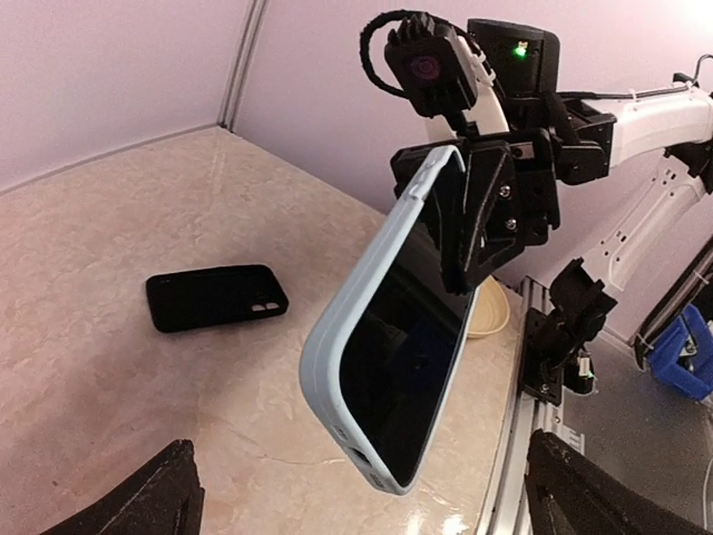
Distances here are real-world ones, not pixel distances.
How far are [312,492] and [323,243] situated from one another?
1.172 ft

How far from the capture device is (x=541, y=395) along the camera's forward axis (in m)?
0.46

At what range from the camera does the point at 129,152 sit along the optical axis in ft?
1.90

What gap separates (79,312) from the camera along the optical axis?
1.063 ft

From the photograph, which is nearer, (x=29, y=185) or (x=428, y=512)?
(x=428, y=512)

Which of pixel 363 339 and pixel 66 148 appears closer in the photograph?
pixel 363 339

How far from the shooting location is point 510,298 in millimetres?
643

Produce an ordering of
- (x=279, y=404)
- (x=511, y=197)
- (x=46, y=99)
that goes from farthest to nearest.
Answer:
1. (x=46, y=99)
2. (x=279, y=404)
3. (x=511, y=197)

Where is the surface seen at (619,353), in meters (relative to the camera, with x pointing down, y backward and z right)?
(0.163, -0.625, 0.501)

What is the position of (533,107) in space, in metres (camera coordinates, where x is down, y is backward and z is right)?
(-0.120, -0.257, 0.131)

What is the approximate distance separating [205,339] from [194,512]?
296mm

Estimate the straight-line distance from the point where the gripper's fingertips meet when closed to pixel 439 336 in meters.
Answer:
0.07

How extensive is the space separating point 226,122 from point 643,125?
823 millimetres

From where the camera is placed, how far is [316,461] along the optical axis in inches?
12.16

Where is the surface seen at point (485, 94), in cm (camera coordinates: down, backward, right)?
(-10.1, -20.5, 7.4)

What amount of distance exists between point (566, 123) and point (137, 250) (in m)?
0.46

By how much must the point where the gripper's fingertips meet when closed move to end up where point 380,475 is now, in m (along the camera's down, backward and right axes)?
(0.012, -0.014, 0.006)

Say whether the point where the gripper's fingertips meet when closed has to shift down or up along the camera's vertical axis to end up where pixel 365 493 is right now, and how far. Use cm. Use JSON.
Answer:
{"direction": "down", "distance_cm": 14.2}

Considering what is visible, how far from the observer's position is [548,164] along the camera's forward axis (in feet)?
0.67

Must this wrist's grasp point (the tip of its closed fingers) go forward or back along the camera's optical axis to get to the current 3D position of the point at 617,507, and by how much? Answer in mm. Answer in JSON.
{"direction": "back", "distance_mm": 40}

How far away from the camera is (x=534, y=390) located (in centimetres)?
46.1

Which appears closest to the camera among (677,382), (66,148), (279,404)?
(279,404)

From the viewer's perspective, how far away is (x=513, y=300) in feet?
2.09

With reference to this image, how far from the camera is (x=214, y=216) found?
527 millimetres

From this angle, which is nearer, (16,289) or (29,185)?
(16,289)

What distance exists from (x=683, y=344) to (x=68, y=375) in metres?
0.92

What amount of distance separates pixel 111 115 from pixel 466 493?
0.74m
